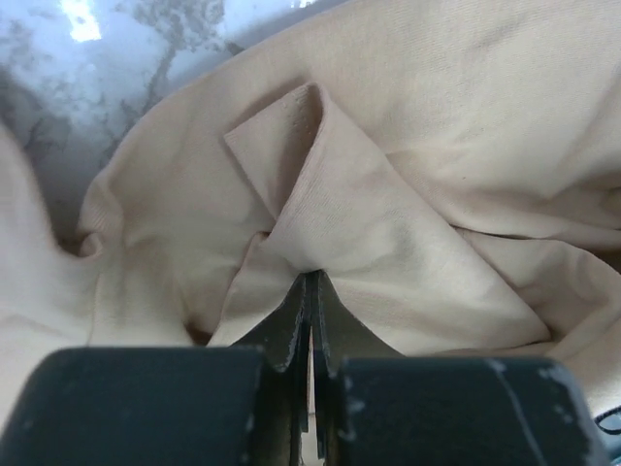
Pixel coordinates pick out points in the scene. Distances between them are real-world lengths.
**How far from point x=360, y=189 is point x=559, y=282? Reply in plain English.**
9.9 cm

**What distance separates point x=8, y=122 from the camera? Reply in plain English.**
8.9 cm, roughly.

**Give me the depth of point x=444, y=36. Reply in plain English.**
Its depth is about 10.6 cm.

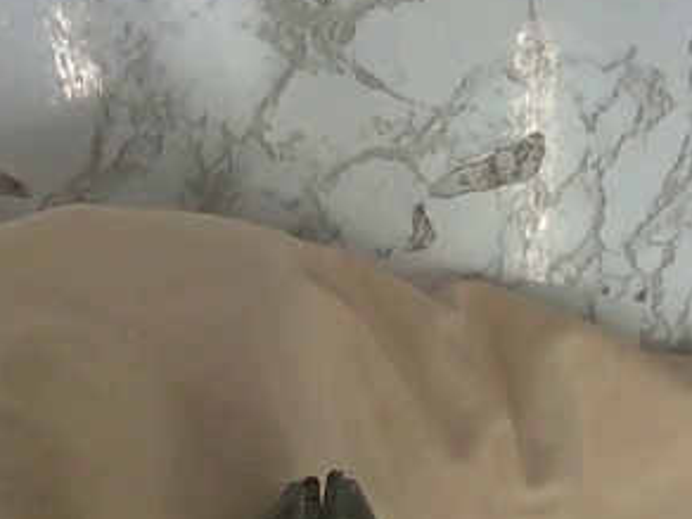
**How far from point x=29, y=10 is point x=95, y=505? Reply in plain English.**
9.9 cm

**What distance separates point x=539, y=103 from the camera? Reply in plain English.**
20.7 cm, roughly.

**Give me the depth of point x=309, y=261. Reply in plain English.**
Its depth is about 19.4 cm.

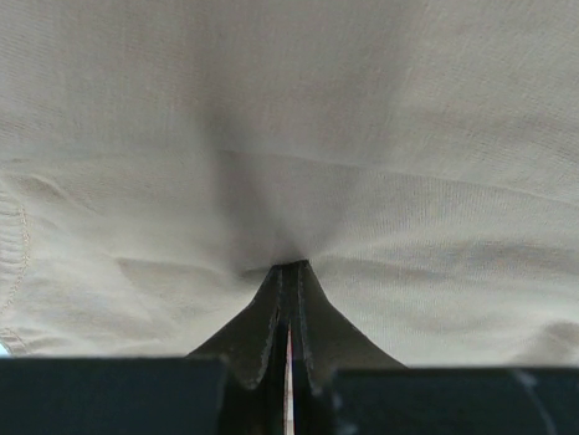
**How far from point x=90, y=129 is point x=264, y=271? Reply in plain English.**
6.6 cm

**What distance separates point x=265, y=190 from the camera? Reply in plain English.**
12.5 cm, roughly.

**Give me the depth of point x=90, y=129. Reply in plain English.**
Its depth is about 11.4 cm.

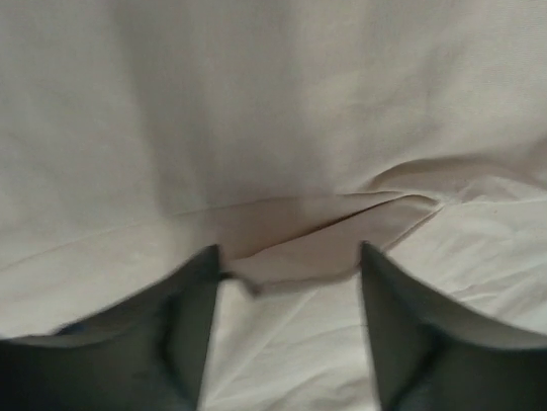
**How far from point x=429, y=30 is point x=41, y=108? Reply in plain English.**
13.5 cm

**What distance separates point x=159, y=272 from the camera? Reply in plain English.**
18.7 cm, roughly.

**Give me the depth of point x=41, y=108. Reply in plain English.**
Its depth is about 13.7 cm.

